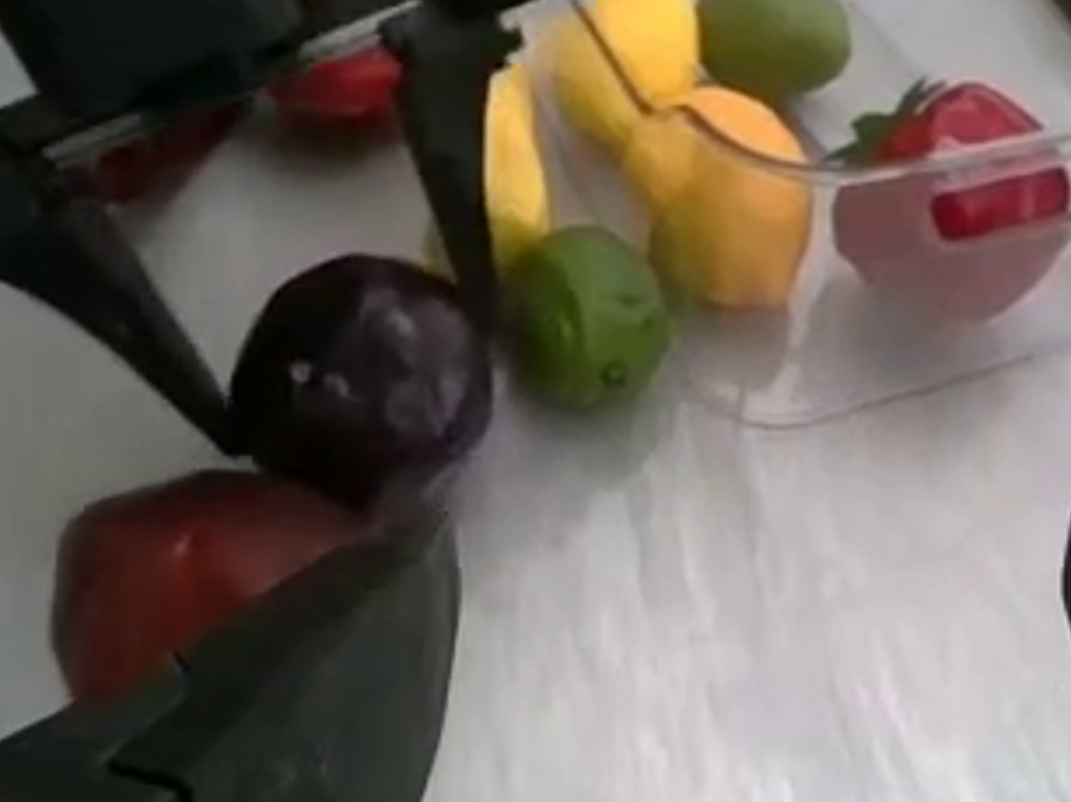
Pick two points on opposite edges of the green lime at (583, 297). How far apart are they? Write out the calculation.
True span ≈ 5.1 cm
Opposite edges: (570, 229), (605, 404)
Span in the image = √((605 - 570)² + (404 - 229)²) = 178 px
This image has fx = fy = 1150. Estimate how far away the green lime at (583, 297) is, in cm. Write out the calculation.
Distance = focal length · true span / span in the image = 1150 · 5.1 / 178 = 32.9 cm
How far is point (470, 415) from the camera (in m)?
0.289
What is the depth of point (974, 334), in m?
0.332
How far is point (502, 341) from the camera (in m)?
0.349
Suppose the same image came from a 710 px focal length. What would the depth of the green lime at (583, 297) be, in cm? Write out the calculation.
Distance = focal length · true span / span in the image = 710 · 5.1 / 178 = 20.3 cm
